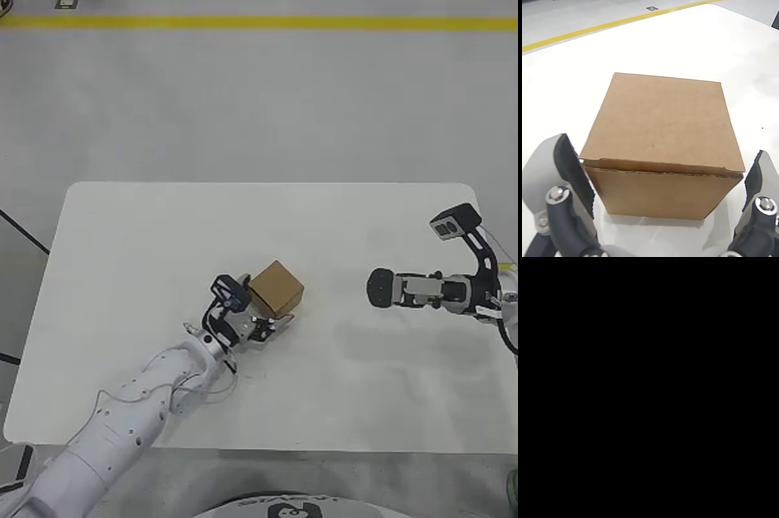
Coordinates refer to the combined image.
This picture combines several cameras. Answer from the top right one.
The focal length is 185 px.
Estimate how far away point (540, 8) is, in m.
2.04
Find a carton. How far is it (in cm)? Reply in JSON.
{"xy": [662, 145], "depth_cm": 9.7}
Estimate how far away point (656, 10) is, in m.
2.28
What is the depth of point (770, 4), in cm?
304.8
